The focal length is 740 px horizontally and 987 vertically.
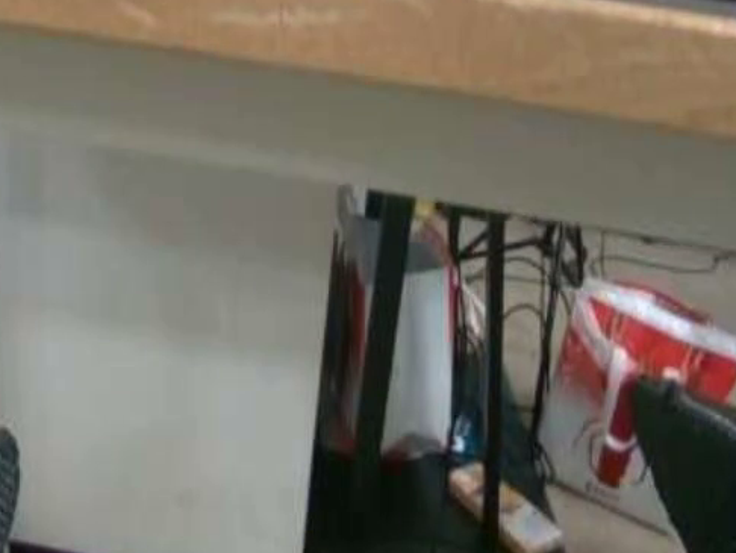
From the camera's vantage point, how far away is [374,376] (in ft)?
3.527

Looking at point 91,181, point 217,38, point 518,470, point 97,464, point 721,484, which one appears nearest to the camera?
point 721,484

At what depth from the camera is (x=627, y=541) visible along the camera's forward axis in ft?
4.609

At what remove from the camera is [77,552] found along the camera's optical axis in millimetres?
1003

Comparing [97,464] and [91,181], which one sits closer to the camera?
[91,181]

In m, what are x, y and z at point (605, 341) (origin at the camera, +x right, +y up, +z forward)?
(0.430, -0.096, 1.440)

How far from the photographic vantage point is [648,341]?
1.417 metres

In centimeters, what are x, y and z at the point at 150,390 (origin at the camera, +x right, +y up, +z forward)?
(-28.5, -11.3, 94.0)

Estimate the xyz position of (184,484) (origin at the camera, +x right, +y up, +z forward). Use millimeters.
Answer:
(-251, -215, 979)

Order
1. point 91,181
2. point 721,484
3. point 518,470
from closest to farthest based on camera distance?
point 721,484 → point 91,181 → point 518,470

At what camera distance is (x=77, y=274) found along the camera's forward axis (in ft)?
2.933

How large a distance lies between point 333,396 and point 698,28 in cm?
108.1

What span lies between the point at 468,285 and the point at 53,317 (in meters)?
0.810

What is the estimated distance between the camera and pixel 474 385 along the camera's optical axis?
5.091 feet

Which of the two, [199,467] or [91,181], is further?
[199,467]

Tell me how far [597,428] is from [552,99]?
1.317 meters

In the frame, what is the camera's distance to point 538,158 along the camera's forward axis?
229 millimetres

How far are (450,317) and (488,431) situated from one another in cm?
16.2

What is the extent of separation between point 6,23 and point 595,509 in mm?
1424

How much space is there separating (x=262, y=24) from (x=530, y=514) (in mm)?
1117

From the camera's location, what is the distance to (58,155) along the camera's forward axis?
85.2 cm

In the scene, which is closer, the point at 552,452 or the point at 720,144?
the point at 720,144

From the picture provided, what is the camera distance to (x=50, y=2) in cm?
20.3
